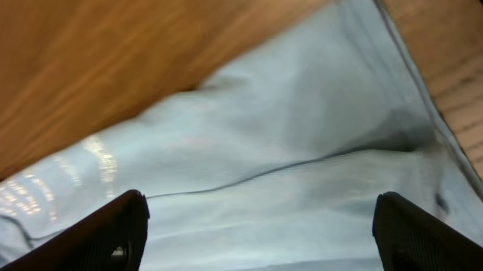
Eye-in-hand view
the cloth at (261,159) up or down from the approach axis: down
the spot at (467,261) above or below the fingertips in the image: below
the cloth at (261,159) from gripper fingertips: 13.1 centimeters
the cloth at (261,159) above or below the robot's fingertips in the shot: above
